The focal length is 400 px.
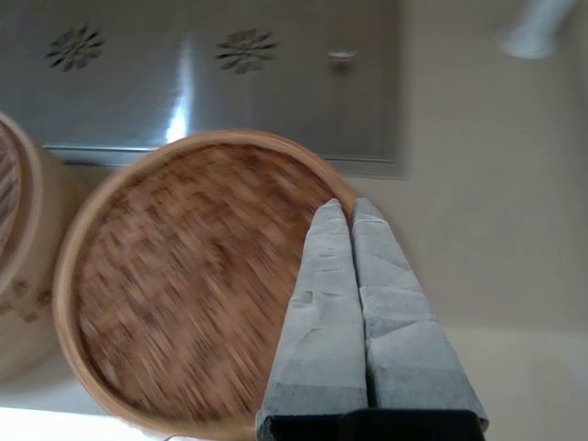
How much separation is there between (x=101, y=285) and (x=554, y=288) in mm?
452

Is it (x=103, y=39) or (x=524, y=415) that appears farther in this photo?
(x=103, y=39)

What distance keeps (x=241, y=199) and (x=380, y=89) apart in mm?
292

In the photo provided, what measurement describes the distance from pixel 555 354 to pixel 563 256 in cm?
10.8

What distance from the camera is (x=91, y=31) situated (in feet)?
2.065

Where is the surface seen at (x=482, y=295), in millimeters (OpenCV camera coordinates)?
(203, 81, 412)

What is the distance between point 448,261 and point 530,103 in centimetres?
25.6

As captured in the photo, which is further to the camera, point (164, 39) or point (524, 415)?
point (164, 39)

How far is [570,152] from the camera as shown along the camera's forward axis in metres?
0.466

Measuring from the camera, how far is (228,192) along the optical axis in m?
0.367

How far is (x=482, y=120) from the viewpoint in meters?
0.503

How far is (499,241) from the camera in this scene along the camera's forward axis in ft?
1.424

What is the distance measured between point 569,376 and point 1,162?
0.602 metres

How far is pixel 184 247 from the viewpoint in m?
0.358

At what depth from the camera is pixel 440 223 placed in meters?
0.453

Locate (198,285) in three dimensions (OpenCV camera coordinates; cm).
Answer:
(-8.2, 5.7, 34.6)

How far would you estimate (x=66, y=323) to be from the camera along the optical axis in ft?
1.115

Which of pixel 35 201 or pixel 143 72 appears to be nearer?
pixel 35 201

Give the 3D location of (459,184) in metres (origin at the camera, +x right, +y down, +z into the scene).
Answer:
(0.201, -0.044, 0.470)

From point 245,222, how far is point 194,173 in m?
0.072

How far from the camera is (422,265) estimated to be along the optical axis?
434 mm
